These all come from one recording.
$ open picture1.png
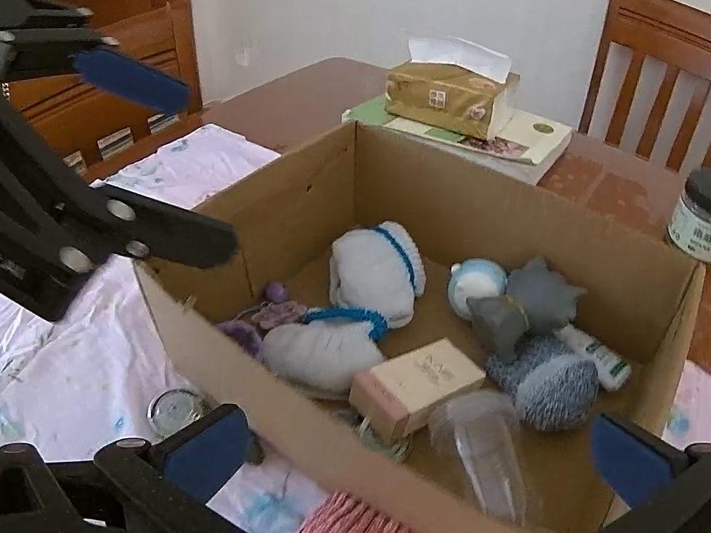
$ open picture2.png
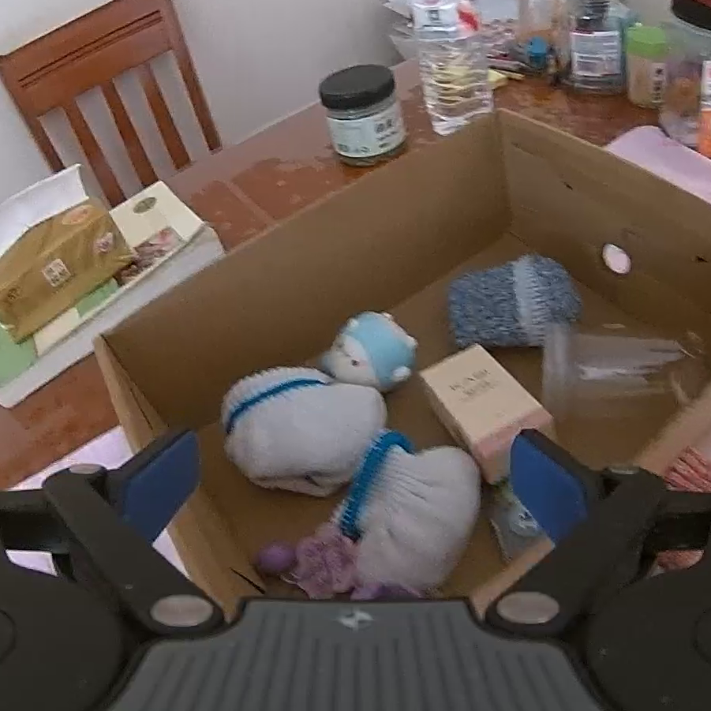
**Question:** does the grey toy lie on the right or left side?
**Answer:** right

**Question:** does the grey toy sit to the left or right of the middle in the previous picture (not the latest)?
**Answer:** right

